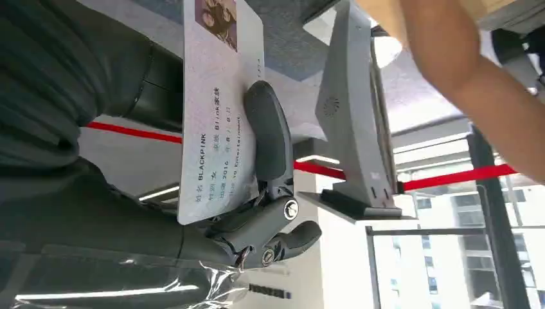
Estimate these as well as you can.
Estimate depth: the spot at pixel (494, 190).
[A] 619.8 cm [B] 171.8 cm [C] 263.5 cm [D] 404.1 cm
C
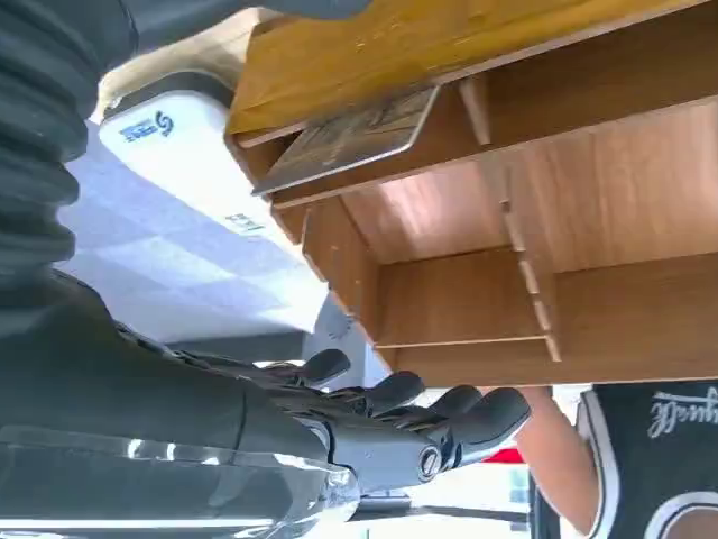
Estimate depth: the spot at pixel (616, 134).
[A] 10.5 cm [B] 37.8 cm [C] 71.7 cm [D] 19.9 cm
D
